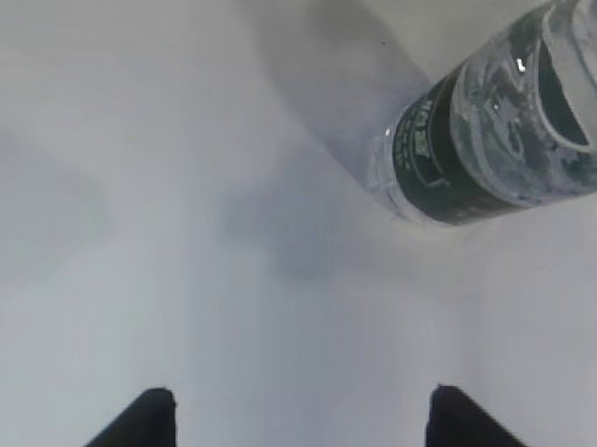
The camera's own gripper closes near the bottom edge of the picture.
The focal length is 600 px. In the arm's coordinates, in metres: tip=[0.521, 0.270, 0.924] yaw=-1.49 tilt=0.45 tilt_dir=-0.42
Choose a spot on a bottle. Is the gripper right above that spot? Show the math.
Bottle: pixel (565, 104)
Going straight down, the gripper lands at: (223, 349)
Offset right in the image ~ 0.077 m
Offset up in the image ~ 0.078 m
Image right, in the arm's axes = (cos(yaw), sin(yaw)) = (cos(-1.49), sin(-1.49)) = (0.081, -0.997)
Image up, in the arm's axes = (-sin(yaw), cos(yaw)) = (0.997, 0.081)
Move = offset right * image right + offset up * image up = 0.077 * (0.081, -0.997) + 0.078 * (0.997, 0.081) = (0.084, -0.070) m
New position = tip + move = (0.521, 0.270) + (0.084, -0.070) = (0.605, 0.200) m
Distance to move = sqrt(0.084**2 + (-0.070)**2) = 0.109 m
Lined up (within 0.02 m)? 0.109 >= 0.02, so no
